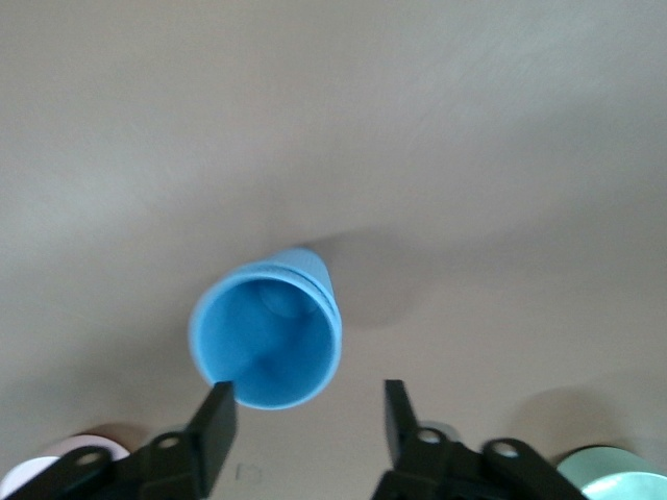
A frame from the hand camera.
nearest pick (point (x=415, y=249), point (x=214, y=450)): Point (x=214, y=450)
the pale green bowl seen at (x=613, y=474) depth value: 33.2 centimeters
point (x=242, y=186) depth: 32.6 centimeters
depth reading for point (x=635, y=259): 32.5 centimeters
point (x=192, y=126) camera depth: 31.6 centimeters
sensor-to-point (x=257, y=220) distance: 33.2 centimeters
